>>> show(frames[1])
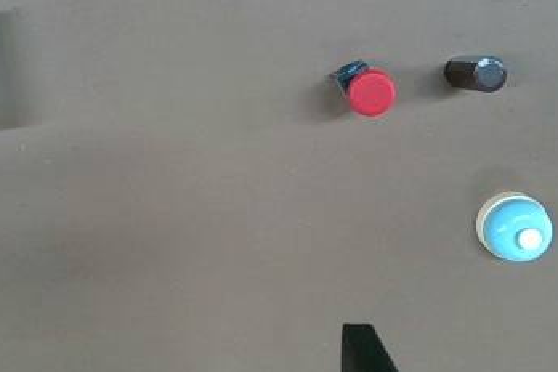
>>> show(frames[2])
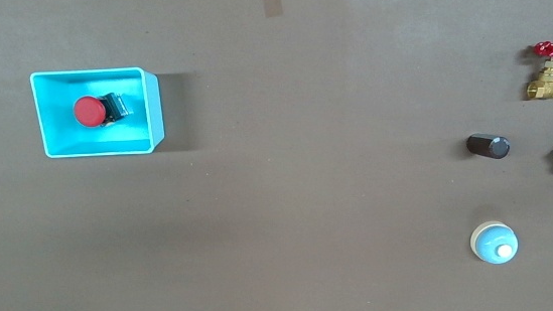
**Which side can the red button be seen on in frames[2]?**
left

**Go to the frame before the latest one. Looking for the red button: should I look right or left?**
right

